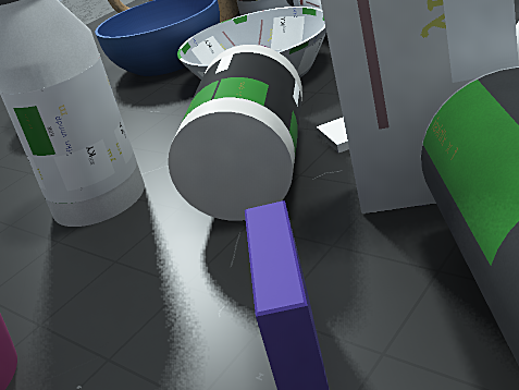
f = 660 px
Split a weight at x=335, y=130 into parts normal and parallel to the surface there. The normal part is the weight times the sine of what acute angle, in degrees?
90 deg

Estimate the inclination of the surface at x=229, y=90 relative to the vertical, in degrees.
83 deg

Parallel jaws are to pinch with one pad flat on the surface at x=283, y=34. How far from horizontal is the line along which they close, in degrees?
33 deg

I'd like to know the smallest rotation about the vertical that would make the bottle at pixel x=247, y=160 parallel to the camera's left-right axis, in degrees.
84 deg

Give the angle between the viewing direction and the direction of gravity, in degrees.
60 deg

